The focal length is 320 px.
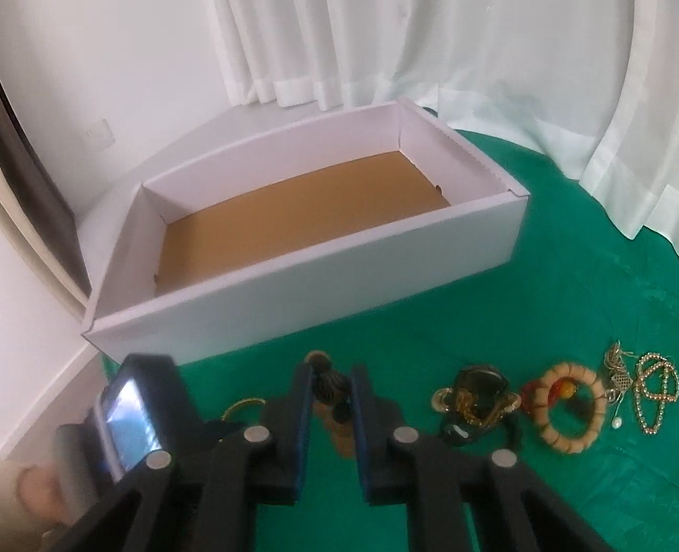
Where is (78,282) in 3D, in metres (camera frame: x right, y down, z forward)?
(-0.703, 0.010, 0.657)

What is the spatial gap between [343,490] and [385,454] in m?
0.201

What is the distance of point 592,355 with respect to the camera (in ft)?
0.837

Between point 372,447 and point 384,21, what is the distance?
0.734m

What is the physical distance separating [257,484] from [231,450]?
11mm

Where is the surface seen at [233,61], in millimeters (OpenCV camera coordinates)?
(-337, -702, 838)

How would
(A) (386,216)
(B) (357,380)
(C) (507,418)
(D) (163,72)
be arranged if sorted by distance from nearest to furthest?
1. (B) (357,380)
2. (C) (507,418)
3. (A) (386,216)
4. (D) (163,72)

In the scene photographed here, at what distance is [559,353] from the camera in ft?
0.876

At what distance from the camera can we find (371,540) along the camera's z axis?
0.626 feet

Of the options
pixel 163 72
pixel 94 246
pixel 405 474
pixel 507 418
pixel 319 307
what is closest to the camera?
pixel 405 474

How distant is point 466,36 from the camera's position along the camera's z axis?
1.396ft

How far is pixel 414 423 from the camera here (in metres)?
0.255

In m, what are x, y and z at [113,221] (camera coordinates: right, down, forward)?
(-0.545, -0.137, 0.632)

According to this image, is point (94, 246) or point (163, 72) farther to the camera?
point (163, 72)

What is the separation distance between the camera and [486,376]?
0.798 feet

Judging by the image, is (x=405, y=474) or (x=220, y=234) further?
(x=220, y=234)

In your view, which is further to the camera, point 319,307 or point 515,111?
point 515,111

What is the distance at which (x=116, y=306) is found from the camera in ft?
1.011

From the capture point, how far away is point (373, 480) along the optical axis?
6.4cm

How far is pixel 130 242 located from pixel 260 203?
21.7 cm

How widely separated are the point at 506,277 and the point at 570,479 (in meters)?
0.233

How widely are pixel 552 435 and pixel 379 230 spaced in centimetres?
24.1

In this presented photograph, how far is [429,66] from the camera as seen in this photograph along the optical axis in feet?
1.740
